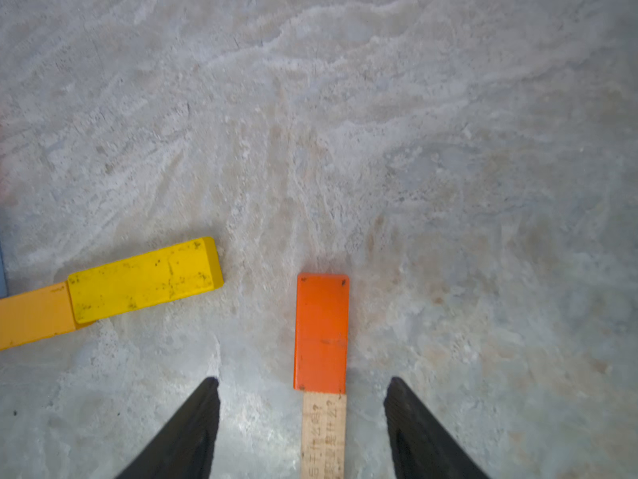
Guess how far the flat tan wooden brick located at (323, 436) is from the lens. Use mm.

150

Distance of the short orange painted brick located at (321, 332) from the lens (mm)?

150

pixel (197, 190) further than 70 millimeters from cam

Yes.

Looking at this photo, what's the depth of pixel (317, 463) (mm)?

150

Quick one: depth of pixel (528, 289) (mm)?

162

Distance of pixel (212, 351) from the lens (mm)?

167

